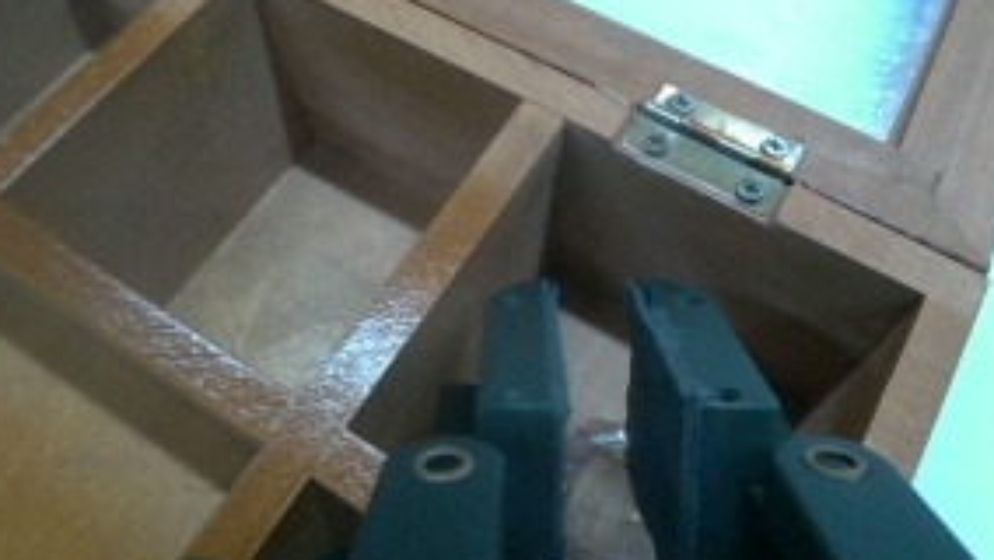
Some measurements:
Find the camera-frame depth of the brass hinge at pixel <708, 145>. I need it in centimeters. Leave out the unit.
11.4
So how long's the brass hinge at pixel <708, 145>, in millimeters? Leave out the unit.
25
